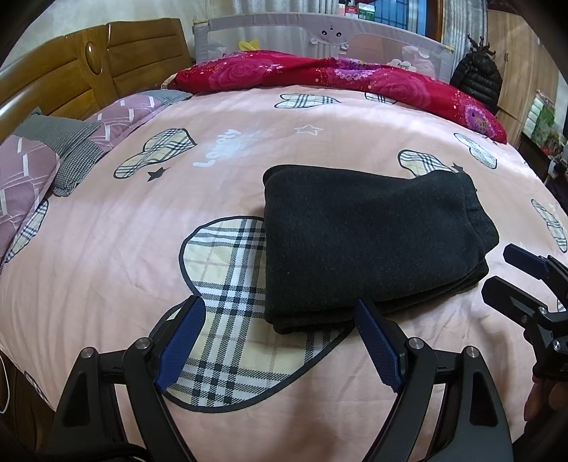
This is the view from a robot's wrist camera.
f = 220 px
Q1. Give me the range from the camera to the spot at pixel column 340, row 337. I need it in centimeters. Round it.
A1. The spot at pixel column 340, row 337 lies at roughly 15 cm from the camera.

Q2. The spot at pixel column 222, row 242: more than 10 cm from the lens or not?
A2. Yes.

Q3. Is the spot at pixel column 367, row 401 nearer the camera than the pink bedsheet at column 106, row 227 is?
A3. Yes.

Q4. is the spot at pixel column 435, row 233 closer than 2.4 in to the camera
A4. No.

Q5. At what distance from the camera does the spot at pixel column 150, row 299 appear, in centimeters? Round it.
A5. In camera coordinates, the spot at pixel column 150, row 299 has a depth of 17 cm.

